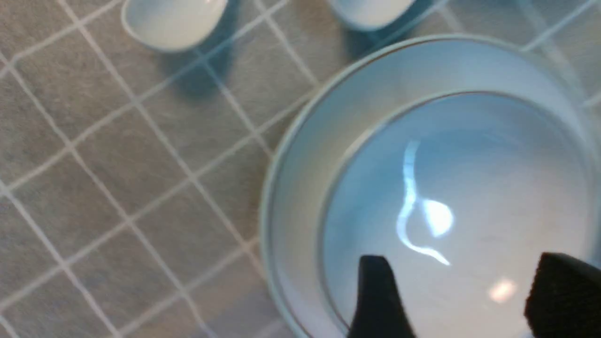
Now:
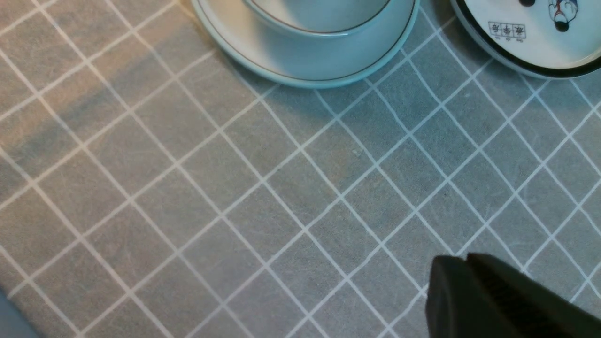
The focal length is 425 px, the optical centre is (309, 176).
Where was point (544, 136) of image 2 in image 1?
out of view
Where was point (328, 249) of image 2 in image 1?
out of view
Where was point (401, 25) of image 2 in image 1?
hidden
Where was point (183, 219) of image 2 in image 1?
out of view
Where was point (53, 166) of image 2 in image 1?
out of view
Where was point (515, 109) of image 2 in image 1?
out of view
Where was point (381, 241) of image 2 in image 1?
out of view
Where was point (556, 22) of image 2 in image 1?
out of view
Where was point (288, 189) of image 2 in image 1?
out of view
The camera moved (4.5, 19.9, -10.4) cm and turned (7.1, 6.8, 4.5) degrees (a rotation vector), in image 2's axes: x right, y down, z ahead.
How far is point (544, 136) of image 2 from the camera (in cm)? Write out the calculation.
In image 1: out of view, so can't triangulate
Depth ≈ 37.2 cm
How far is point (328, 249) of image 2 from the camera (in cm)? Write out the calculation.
In image 1: out of view, so can't triangulate
Depth ≈ 32.0 cm
